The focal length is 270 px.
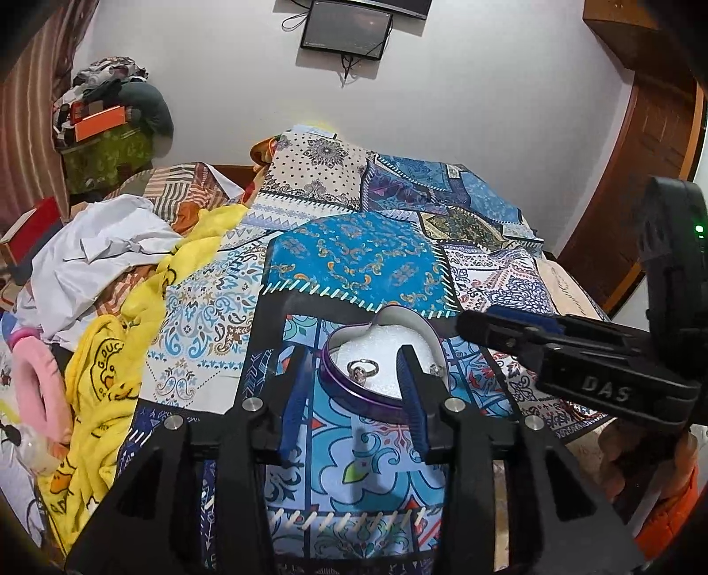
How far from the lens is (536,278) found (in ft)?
1.020

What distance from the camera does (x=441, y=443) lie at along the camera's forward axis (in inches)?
2.45

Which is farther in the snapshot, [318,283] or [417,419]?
[318,283]

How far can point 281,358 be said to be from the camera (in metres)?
0.204

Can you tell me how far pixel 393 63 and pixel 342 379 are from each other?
148.9cm

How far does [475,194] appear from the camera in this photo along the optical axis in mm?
754

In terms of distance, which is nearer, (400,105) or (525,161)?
(400,105)

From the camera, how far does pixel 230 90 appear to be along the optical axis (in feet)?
3.434

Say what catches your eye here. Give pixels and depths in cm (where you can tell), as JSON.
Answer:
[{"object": "ring", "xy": [362, 370]}, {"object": "box", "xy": [354, 393], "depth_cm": 17.5}]

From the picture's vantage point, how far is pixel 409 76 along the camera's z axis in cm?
108.8

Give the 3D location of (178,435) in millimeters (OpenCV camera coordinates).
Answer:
(-51, 43, 58)

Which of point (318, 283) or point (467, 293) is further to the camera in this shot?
point (467, 293)

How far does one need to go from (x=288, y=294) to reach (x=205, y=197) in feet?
2.432

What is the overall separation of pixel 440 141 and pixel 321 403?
1.572 meters

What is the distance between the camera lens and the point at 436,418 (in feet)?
0.235

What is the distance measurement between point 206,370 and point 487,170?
1795 millimetres

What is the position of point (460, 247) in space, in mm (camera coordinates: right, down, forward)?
(158, -57, 385)

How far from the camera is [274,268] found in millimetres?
275
